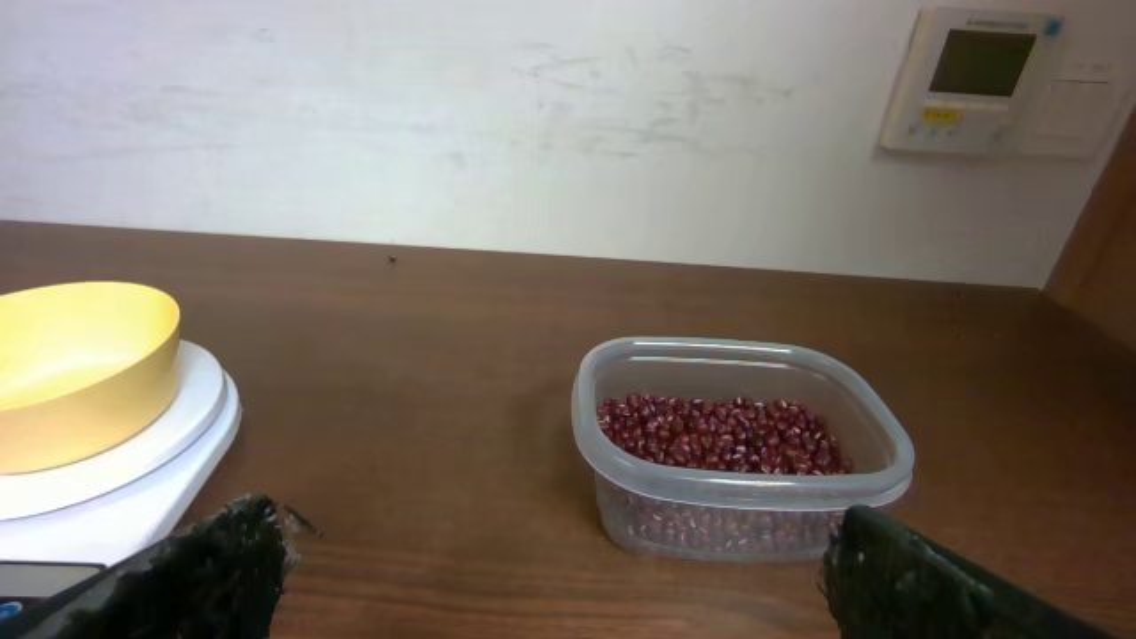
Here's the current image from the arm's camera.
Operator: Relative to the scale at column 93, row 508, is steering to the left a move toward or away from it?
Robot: toward
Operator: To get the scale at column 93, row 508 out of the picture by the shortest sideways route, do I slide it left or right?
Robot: left
